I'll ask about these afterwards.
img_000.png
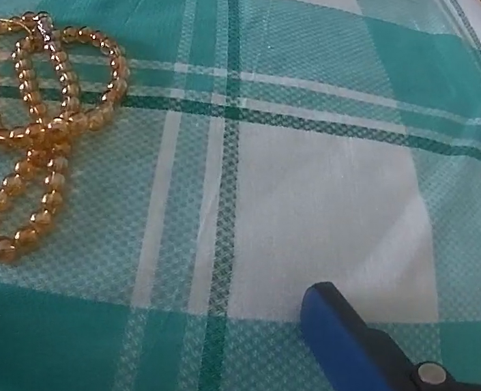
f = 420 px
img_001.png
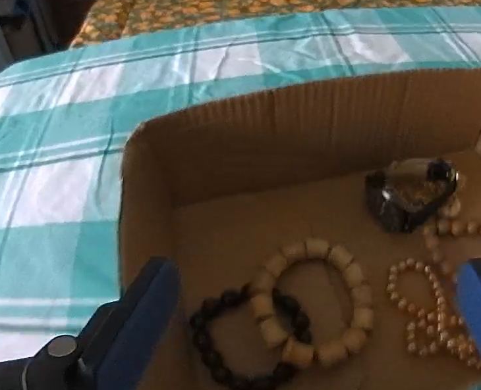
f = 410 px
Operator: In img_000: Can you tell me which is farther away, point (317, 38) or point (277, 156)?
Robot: point (317, 38)
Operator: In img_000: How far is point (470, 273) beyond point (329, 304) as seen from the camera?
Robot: around 3.8 centimeters
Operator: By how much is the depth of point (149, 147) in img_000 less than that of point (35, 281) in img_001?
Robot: 15.2 centimeters
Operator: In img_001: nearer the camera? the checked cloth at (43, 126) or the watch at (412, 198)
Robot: the watch
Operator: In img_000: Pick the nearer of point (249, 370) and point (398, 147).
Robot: point (249, 370)
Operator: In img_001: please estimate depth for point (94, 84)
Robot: around 46.4 centimeters
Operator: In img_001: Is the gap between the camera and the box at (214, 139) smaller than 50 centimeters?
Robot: yes
